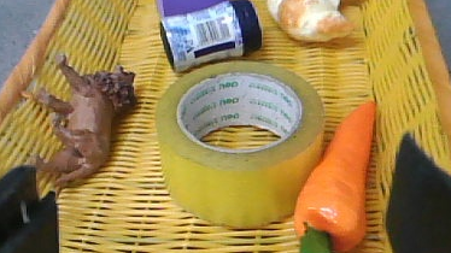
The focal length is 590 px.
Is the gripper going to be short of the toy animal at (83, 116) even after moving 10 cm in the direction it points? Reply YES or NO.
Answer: YES
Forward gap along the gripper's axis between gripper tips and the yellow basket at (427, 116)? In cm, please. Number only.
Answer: 23.5
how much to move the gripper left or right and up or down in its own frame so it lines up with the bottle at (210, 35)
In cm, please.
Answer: 0.2 to the left / 9.3 down
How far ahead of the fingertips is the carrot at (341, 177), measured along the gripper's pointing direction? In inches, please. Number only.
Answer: 7.9
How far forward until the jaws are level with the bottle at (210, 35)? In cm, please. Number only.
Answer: 35.4
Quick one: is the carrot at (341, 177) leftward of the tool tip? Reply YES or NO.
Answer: NO
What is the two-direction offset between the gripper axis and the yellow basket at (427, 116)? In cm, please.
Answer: 13.3 to the right / 10.3 down
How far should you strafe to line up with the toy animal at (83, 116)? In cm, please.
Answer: 9.1 to the left
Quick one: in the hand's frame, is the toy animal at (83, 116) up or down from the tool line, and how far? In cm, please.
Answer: 12.5 down
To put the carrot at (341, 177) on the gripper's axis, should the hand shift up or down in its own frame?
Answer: down
